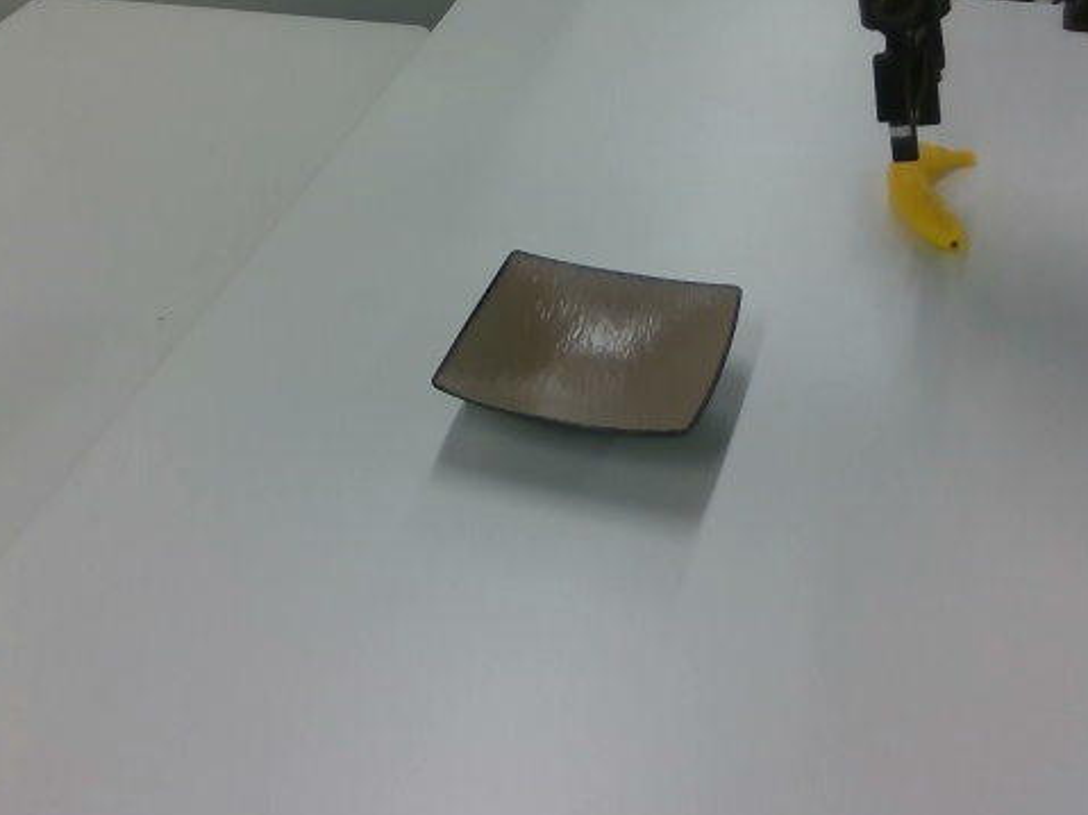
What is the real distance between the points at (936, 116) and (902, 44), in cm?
12.7
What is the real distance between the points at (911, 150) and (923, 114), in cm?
9.9
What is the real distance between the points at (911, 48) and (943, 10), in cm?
4.1
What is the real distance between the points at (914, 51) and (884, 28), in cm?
3.4
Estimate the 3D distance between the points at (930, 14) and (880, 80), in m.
0.07
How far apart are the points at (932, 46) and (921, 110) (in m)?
0.08
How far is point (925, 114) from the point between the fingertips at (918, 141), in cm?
4.5
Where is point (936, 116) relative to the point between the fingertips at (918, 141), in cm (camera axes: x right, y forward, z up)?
2.6, 2.5, 2.7
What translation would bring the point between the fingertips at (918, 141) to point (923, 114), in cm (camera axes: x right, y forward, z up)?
1.5, 3.0, 3.0
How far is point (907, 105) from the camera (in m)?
1.18
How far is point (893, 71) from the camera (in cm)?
117.8
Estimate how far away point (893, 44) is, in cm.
119.8
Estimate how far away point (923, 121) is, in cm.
129.9
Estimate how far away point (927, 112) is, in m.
1.29
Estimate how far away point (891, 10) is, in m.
1.19
